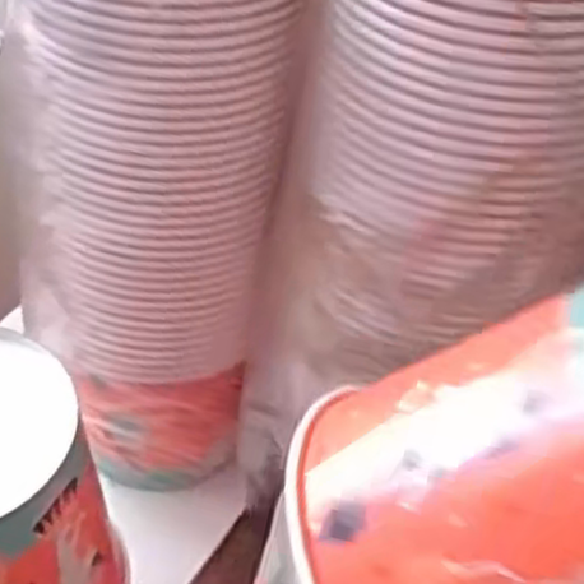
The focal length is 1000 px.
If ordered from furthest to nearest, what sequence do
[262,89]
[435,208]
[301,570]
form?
[262,89]
[435,208]
[301,570]

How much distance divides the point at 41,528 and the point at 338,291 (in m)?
0.21

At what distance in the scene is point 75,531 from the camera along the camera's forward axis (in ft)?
1.50

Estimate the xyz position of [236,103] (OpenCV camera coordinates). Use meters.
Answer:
(-0.031, -0.105, 0.555)

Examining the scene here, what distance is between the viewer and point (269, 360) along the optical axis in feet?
2.02

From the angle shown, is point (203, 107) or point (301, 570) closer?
point (301, 570)

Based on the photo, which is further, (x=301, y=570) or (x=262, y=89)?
(x=262, y=89)

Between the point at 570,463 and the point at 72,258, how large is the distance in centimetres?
39.3

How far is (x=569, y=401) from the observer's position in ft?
0.99

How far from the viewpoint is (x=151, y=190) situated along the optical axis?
0.58 meters

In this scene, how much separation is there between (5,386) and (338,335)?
0.19 meters

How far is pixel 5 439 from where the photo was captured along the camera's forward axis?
447 millimetres

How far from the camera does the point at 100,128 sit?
0.55 m

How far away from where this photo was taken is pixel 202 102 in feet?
1.79

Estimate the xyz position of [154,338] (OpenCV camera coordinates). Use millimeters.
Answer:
(-89, 30, 639)

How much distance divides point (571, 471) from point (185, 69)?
1.041ft

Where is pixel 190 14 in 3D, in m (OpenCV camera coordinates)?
(-0.051, -0.139, 0.498)

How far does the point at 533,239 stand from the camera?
0.49 m

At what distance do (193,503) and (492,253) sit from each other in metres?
0.31

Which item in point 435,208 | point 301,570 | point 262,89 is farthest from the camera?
point 262,89

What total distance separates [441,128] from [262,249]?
0.527 feet

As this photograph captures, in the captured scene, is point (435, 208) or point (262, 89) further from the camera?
point (262, 89)

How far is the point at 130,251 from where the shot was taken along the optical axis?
1.989ft
